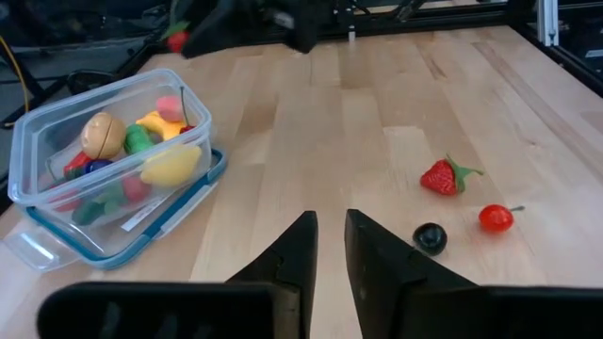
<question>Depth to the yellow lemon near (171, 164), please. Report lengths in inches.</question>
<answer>The yellow lemon near (171, 164) sits about 11.4 inches away.</answer>
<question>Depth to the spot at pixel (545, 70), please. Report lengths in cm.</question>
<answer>43.8 centimetres from the camera.</answer>
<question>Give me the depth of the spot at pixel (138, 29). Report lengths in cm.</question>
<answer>The camera is 282.0 centimetres from the spot at pixel (138, 29).</answer>
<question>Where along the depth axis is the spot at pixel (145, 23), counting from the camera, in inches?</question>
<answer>It's roughly 107.4 inches from the lens.</answer>
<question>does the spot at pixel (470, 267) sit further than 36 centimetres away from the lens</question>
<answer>Nope</answer>
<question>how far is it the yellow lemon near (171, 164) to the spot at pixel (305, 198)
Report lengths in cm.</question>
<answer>Somewhere around 13.3 centimetres.</answer>
